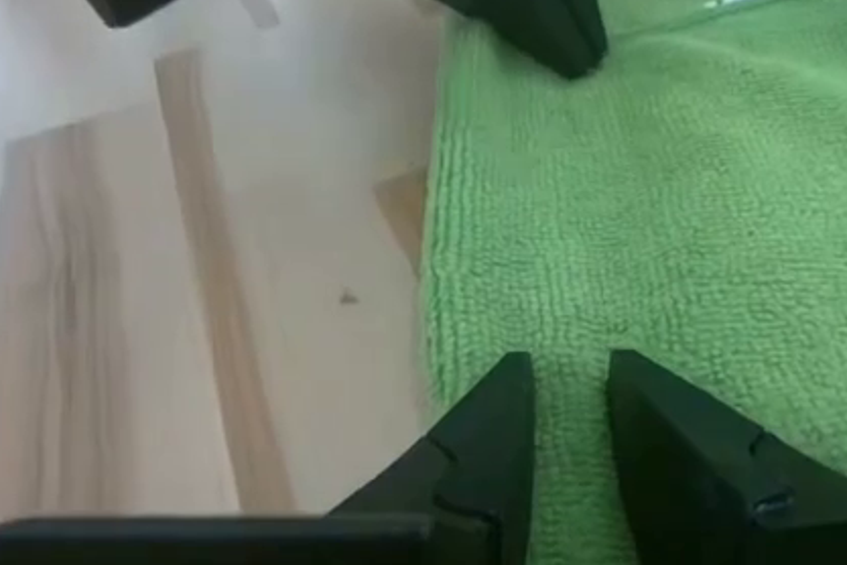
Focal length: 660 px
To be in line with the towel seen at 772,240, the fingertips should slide 40 millimetres to the right.
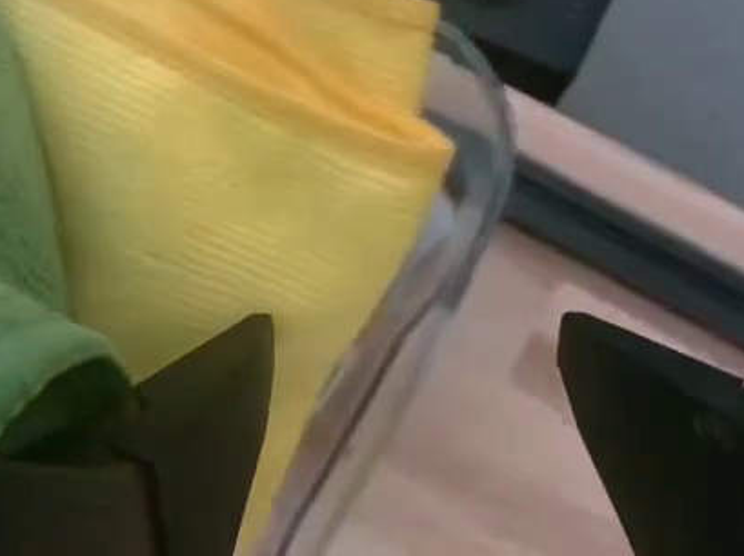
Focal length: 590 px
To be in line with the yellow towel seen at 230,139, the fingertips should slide 38 millimetres to the left.
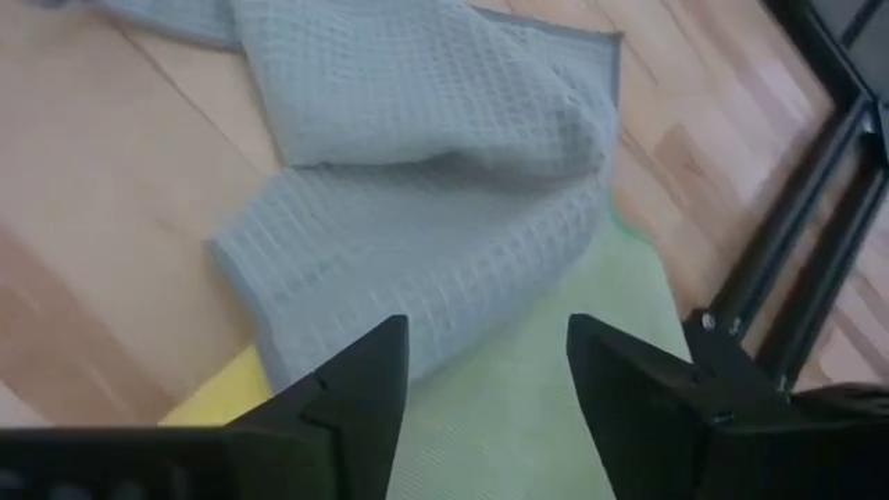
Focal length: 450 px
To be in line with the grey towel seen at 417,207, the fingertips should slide 26 millimetres to the left.
